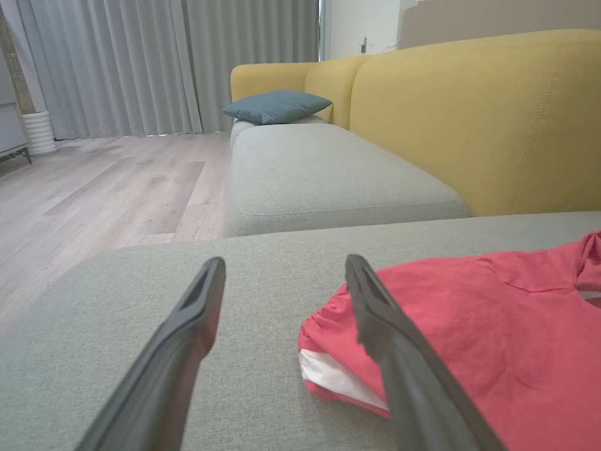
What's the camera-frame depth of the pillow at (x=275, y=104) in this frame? The camera is separated from the pillow at (x=275, y=104) by 169.1 cm.
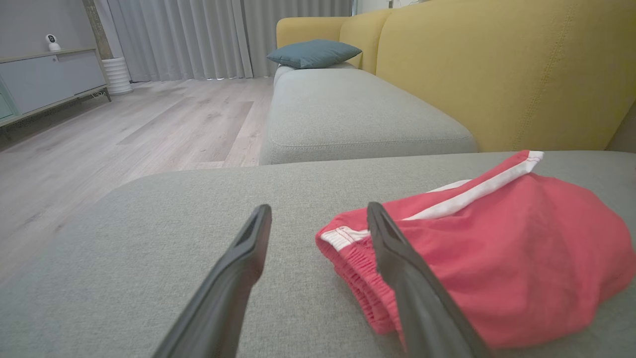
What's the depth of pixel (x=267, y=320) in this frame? The camera is separated from pixel (x=267, y=320) by 18.2 cm.
